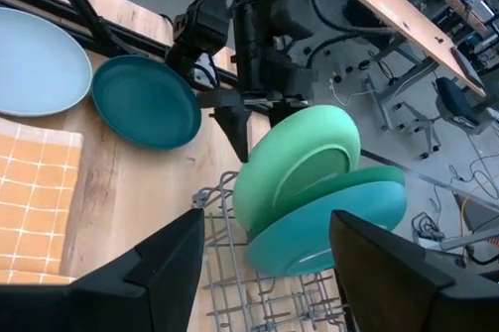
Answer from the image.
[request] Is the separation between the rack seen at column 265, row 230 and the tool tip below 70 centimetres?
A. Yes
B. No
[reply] A.
